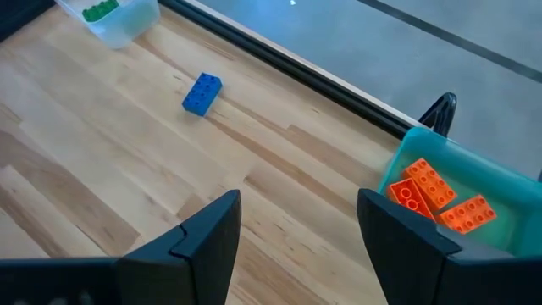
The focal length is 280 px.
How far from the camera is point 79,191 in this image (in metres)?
0.382

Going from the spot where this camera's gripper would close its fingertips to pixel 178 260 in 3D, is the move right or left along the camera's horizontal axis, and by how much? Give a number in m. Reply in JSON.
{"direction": "left", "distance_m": 0.031}

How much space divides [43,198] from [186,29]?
0.354 metres

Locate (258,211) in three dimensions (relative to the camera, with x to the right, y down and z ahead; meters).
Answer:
(-0.024, 0.079, 0.372)

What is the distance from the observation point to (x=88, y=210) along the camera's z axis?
0.372 meters

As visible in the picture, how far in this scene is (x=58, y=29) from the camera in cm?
50.4

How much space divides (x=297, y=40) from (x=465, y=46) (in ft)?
3.184

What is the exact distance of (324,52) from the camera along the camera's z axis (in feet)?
5.101

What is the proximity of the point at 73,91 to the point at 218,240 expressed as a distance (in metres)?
0.508

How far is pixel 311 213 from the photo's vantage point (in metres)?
0.370

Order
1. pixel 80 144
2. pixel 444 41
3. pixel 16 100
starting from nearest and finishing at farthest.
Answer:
pixel 80 144 < pixel 16 100 < pixel 444 41

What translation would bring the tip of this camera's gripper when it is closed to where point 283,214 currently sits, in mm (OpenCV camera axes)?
(-2, 64, 261)

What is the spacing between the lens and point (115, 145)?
1.346 feet

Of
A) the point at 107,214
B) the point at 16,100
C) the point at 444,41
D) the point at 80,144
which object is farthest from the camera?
the point at 444,41

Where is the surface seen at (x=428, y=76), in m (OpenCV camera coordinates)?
(0.821, -0.414, 1.483)

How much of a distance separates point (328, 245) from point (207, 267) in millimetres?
312

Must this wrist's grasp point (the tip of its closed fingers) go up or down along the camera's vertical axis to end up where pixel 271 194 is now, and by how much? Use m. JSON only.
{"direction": "down", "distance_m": 0.039}

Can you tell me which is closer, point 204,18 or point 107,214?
point 107,214

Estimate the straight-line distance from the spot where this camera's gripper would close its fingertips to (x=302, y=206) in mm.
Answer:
272

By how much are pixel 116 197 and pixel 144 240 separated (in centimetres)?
7.5

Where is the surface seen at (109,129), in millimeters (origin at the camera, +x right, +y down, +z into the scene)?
(-258, -37, 421)

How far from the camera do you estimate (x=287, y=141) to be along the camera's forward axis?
1.350ft

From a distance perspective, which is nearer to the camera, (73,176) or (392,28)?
(73,176)

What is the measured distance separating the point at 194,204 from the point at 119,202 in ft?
0.340

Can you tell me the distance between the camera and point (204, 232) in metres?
0.070

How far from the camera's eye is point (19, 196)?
0.381 metres
